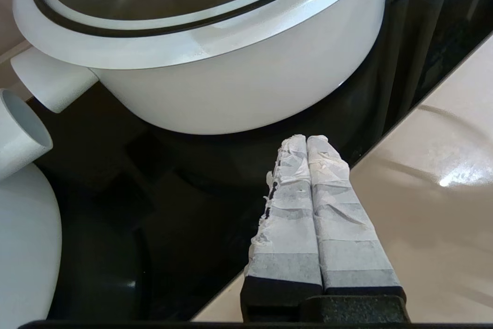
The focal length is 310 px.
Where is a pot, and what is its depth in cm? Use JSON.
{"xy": [215, 67], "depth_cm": 20.8}
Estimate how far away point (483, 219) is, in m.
0.22
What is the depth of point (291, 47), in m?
0.21
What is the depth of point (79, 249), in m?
0.27
